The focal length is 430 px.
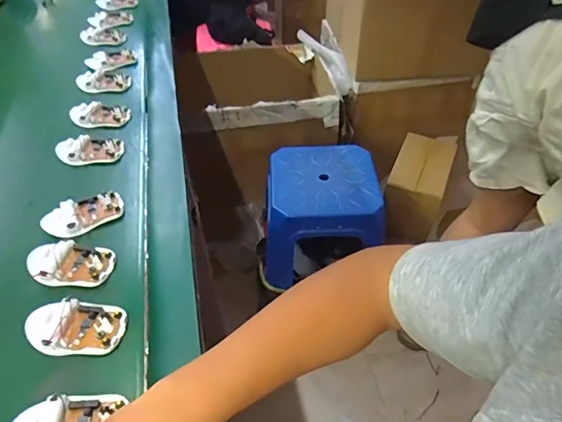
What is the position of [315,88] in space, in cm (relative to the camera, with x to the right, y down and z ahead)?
(12.4, -44.4, 155.5)

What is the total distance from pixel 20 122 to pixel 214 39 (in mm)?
1057

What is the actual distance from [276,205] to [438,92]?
75.5cm

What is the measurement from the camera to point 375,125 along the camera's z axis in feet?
5.345

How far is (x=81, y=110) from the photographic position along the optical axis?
0.730m

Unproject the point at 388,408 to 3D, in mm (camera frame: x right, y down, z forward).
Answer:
(281, 519, 1130)

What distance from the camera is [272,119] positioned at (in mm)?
1259

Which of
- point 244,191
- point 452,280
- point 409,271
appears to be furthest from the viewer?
point 244,191

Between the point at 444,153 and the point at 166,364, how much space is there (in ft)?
4.004

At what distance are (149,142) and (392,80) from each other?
998mm

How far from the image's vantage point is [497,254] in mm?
287

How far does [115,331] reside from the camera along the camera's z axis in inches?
17.29

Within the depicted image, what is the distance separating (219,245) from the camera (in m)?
1.481

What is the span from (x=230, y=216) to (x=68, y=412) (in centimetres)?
107.1

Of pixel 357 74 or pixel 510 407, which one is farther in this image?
pixel 357 74

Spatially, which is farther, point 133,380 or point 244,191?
point 244,191

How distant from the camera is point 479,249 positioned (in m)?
0.306

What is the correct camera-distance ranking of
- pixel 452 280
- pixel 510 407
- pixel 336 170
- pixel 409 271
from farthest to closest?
pixel 336 170 → pixel 409 271 → pixel 452 280 → pixel 510 407

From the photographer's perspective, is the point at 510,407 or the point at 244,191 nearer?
the point at 510,407

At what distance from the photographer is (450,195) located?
4.746ft

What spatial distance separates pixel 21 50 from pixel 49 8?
266mm

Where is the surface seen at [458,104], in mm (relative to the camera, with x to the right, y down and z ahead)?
(603, -361, 1462)

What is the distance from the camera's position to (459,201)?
144.2cm
